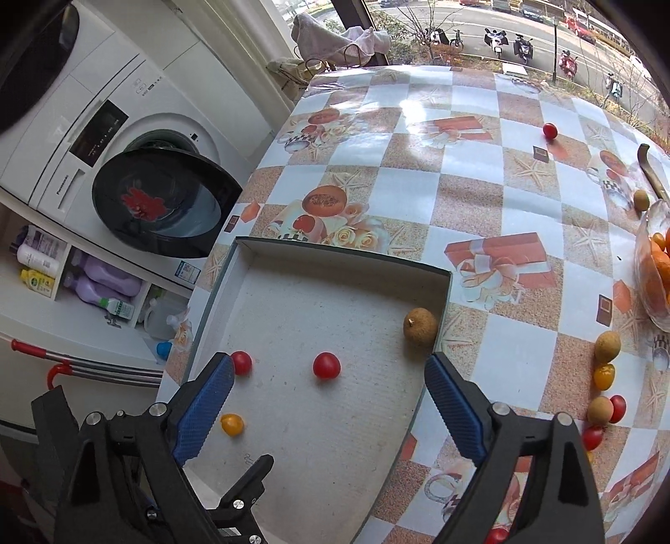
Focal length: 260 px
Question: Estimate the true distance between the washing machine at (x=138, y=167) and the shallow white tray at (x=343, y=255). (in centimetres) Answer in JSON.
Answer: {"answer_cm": 52.4}

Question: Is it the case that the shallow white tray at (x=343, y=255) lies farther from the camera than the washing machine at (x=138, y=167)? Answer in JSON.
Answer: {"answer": false}

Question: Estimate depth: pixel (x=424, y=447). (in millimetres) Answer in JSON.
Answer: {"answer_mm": 156}

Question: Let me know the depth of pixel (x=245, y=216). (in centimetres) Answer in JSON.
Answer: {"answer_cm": 31.3}

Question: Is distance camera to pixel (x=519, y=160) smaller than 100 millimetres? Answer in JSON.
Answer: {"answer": false}

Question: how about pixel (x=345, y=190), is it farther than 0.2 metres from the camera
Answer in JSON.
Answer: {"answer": true}

